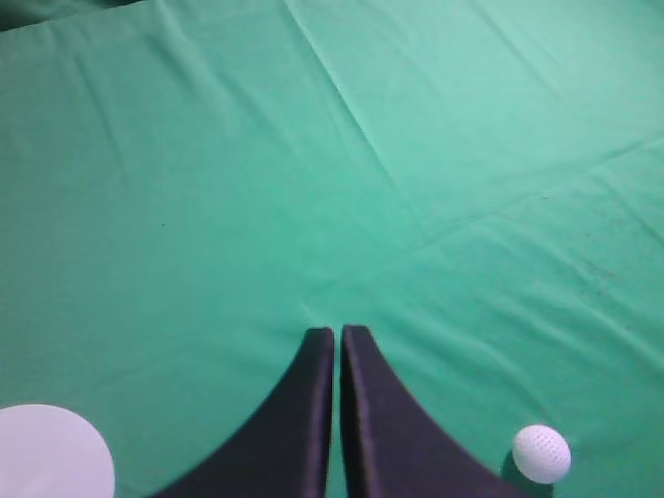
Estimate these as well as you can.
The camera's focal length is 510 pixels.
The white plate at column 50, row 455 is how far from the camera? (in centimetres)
31.3

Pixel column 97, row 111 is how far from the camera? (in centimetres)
42.5

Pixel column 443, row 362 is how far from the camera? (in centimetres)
36.1

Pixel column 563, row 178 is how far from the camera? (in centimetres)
44.8

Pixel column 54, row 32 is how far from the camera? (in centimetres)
45.1

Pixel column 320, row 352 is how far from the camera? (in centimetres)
10.1

